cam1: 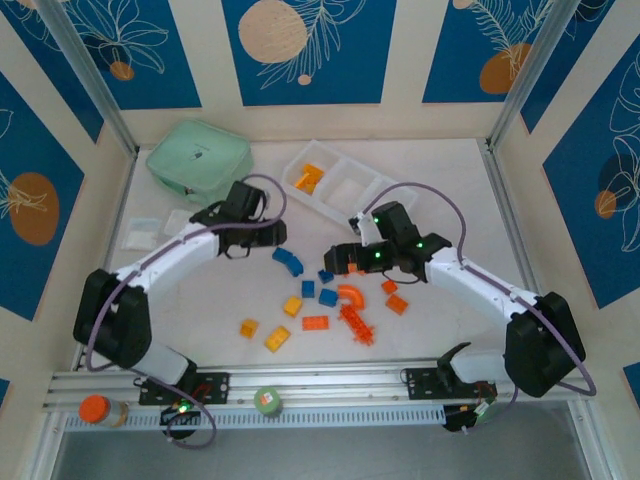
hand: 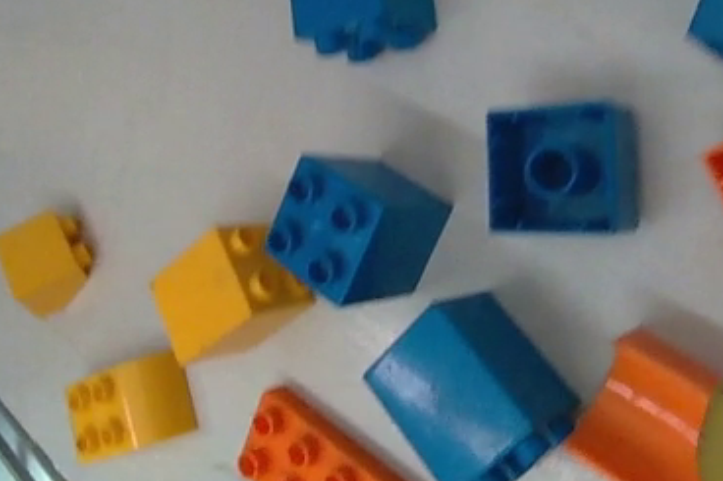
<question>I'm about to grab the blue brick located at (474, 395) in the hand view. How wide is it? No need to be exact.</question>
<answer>0.04 meters</answer>
